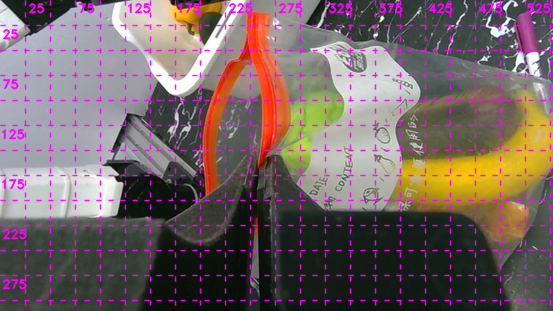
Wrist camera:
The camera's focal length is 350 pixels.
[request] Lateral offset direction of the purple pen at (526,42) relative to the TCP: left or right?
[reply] That's right.
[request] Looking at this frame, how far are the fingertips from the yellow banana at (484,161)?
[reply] Distance is 158 mm.
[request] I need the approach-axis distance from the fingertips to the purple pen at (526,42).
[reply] Still 176 mm.
